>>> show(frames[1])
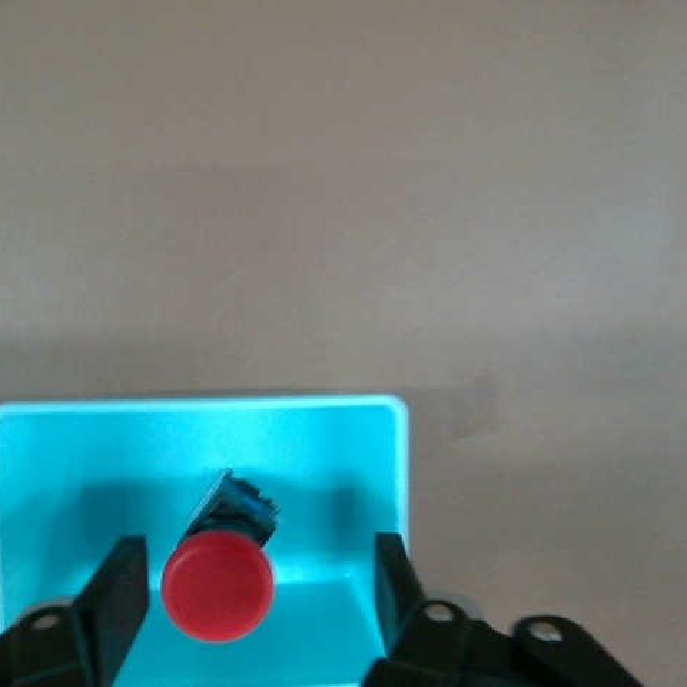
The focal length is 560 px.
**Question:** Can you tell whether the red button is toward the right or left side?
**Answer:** Left

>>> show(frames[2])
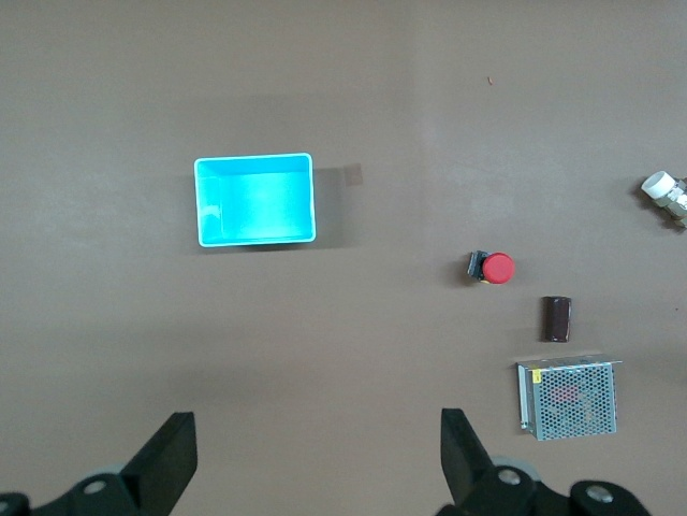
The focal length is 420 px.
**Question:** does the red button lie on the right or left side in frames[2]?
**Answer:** Right

